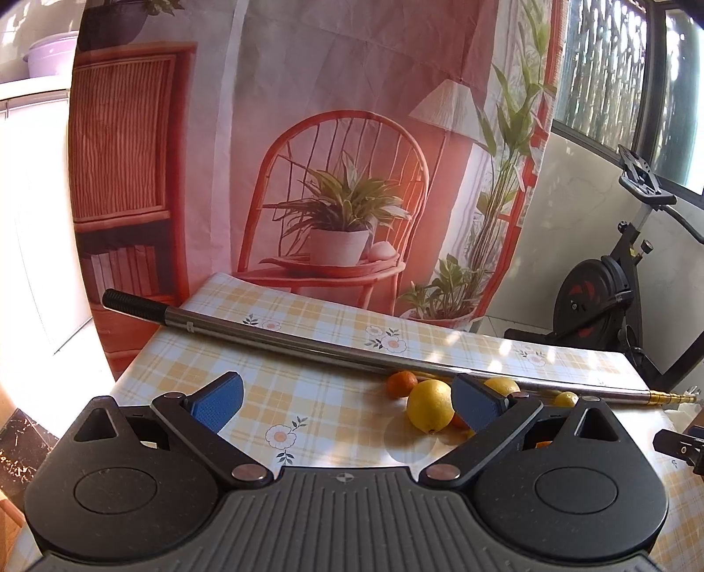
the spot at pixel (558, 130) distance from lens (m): 1.133
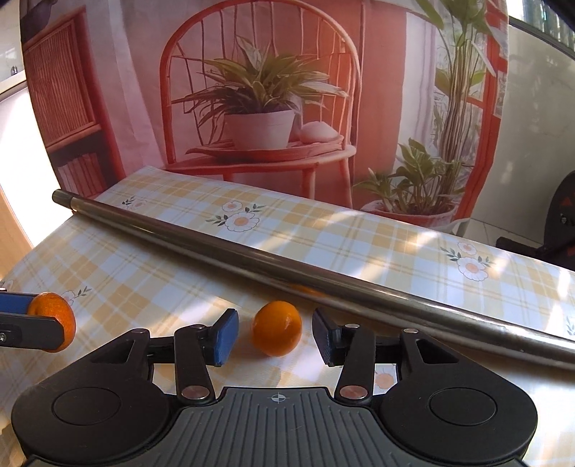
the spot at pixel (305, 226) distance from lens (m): 0.299
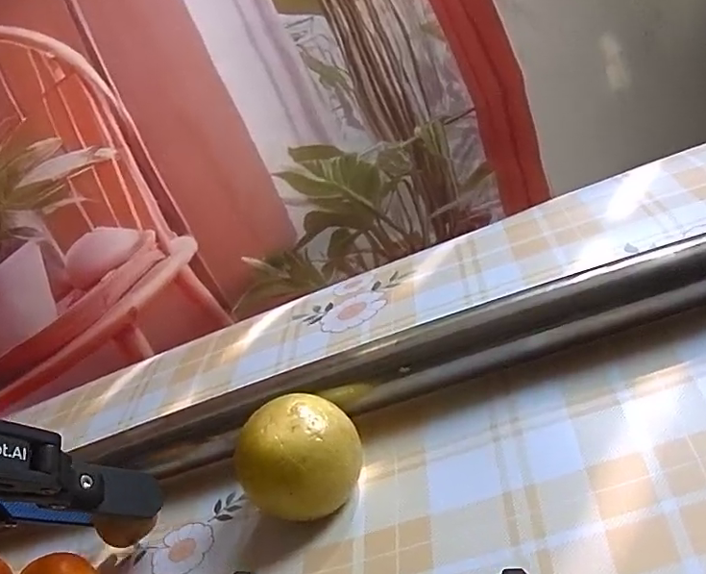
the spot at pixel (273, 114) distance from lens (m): 0.792
